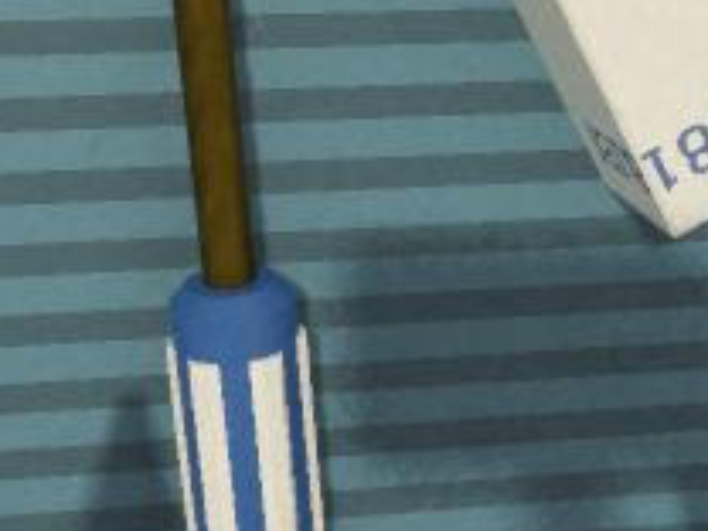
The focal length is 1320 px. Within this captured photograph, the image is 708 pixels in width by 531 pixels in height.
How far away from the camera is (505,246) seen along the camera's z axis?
23.4 centimetres

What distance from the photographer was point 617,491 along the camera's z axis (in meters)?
0.26

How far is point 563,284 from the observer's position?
9.40 inches

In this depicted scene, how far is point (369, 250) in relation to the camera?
23.0 centimetres

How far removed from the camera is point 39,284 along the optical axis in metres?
0.22

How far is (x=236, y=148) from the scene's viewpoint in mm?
204

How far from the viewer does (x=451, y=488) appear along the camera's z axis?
0.25m

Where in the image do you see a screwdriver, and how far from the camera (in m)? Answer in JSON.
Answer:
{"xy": [236, 335], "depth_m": 0.207}

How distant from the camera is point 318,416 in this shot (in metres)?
0.24
